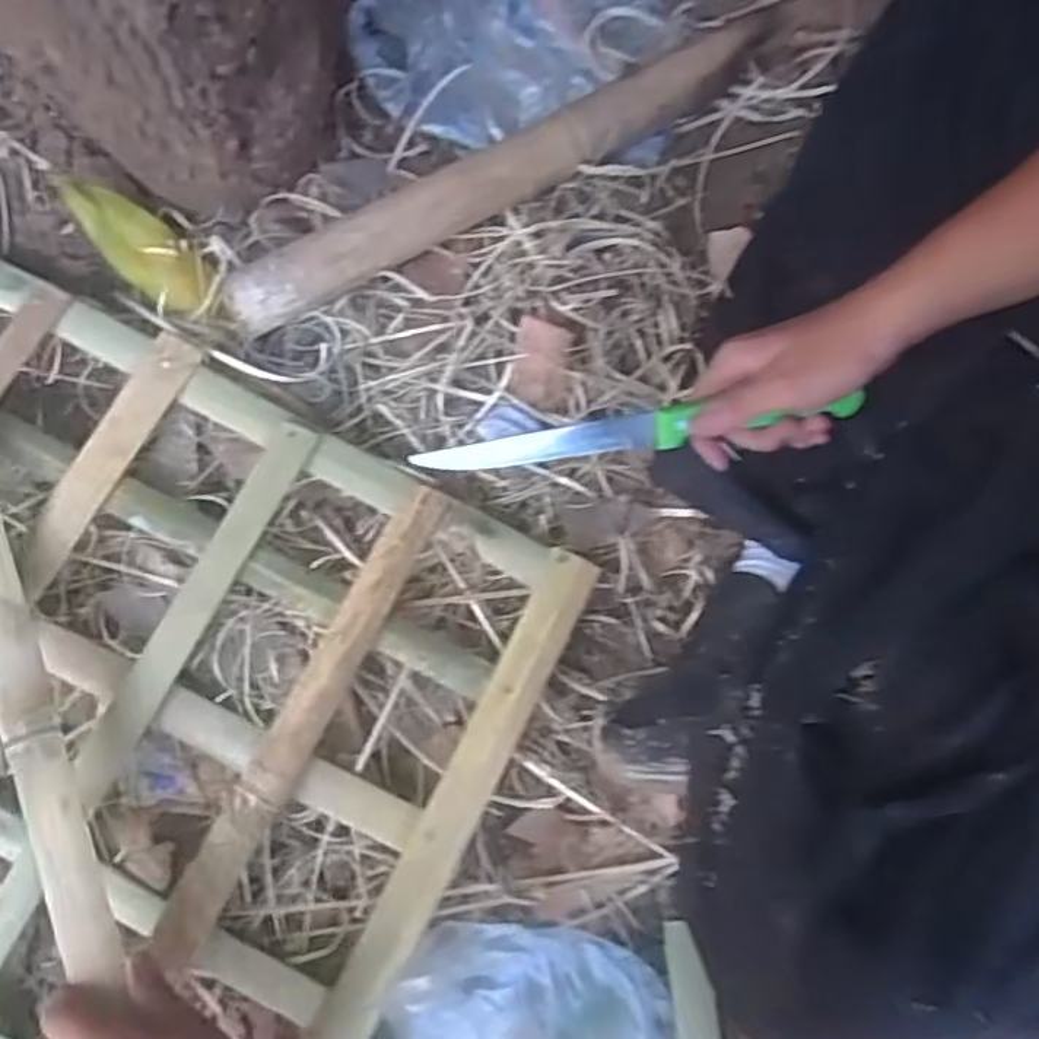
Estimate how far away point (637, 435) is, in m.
0.470
